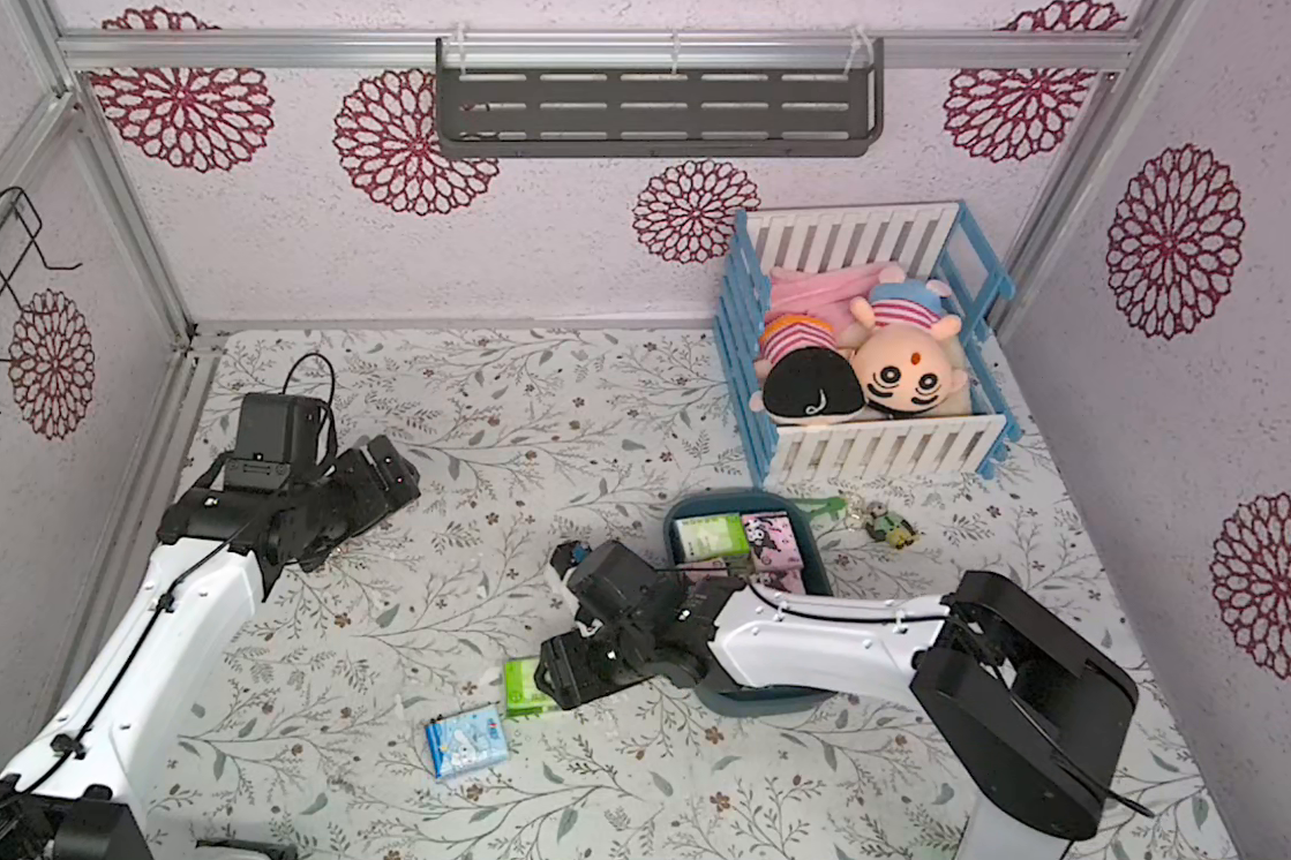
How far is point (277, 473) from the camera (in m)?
0.64
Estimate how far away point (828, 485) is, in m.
1.06
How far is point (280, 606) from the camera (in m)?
0.96
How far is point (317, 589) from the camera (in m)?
0.97
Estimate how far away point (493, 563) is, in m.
1.00
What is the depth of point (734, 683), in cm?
64.9
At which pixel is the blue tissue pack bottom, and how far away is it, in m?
(458, 742), 0.840 m
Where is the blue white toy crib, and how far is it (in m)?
(766, 239), 1.099 m
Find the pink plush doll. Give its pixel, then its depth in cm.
(803, 372), 103.1 cm
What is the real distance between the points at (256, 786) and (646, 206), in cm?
82.6
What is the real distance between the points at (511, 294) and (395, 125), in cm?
30.5
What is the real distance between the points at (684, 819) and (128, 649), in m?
0.56
